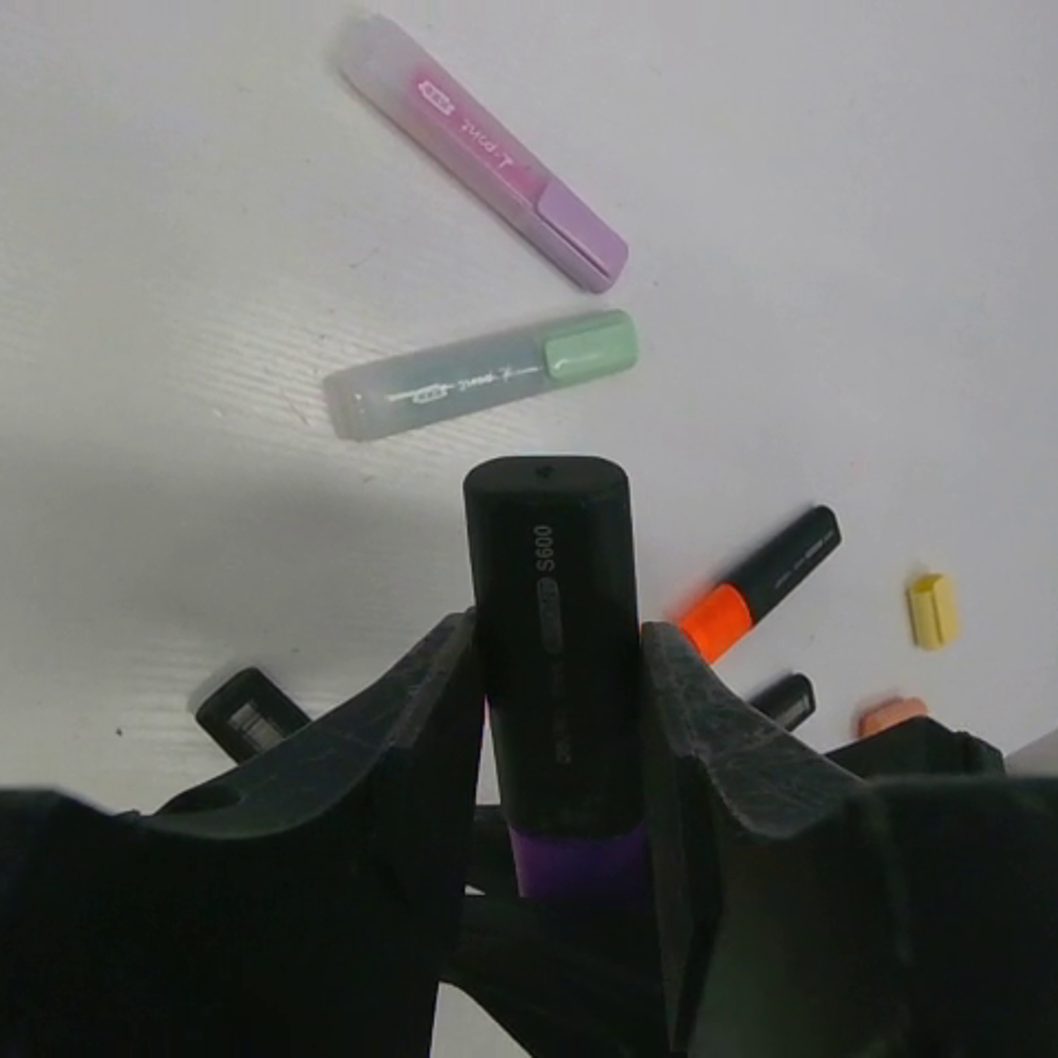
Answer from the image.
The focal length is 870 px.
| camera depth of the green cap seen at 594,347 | 12.6 inches. |
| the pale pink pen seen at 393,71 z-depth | 10.5 inches. |
